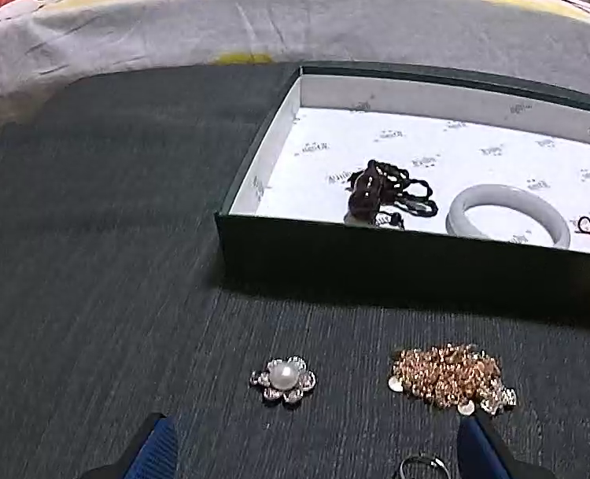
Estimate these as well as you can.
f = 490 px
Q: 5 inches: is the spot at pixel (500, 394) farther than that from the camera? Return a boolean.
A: true
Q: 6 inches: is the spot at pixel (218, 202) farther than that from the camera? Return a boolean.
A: true
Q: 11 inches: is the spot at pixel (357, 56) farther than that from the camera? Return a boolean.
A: true
